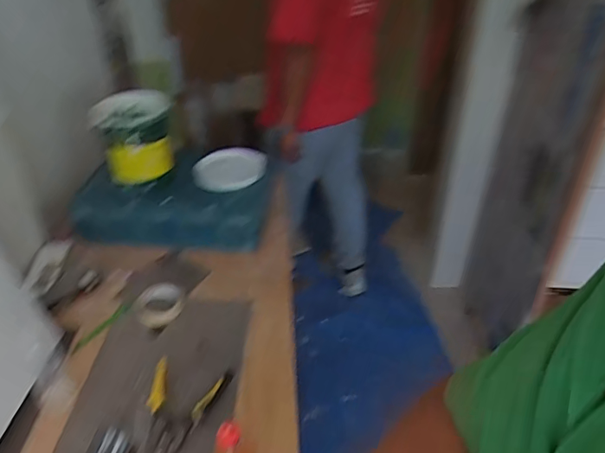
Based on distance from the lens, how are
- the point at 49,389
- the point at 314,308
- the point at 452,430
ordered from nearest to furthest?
the point at 452,430
the point at 49,389
the point at 314,308

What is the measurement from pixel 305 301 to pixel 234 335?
0.97 metres

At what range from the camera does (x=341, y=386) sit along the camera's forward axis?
171.5 centimetres

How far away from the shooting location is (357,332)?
1.88 m

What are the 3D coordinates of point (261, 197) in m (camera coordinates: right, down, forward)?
(-0.111, -0.079, 1.426)

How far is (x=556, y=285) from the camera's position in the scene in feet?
4.51

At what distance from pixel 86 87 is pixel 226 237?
74.5 centimetres

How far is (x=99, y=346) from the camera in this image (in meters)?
1.12

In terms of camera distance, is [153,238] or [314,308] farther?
[314,308]

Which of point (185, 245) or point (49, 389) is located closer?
point (49, 389)

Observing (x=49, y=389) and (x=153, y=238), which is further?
(x=153, y=238)

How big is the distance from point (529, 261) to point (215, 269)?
799 mm

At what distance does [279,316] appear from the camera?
1.16 meters

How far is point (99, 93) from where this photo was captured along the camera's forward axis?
1697 millimetres

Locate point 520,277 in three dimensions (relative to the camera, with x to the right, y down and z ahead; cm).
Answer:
(57.0, 13.2, 136.5)

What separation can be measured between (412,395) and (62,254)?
1201 mm

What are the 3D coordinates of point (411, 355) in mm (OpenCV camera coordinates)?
(388, 461, 1860)

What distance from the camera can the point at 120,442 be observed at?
34.10 inches

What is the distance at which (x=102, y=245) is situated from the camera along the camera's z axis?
1.27 m

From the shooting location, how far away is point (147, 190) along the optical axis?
1.30 metres

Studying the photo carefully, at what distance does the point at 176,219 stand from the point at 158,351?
35.1 cm

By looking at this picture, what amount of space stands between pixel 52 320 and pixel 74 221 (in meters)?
0.39

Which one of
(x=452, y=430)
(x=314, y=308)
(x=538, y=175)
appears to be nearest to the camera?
(x=452, y=430)
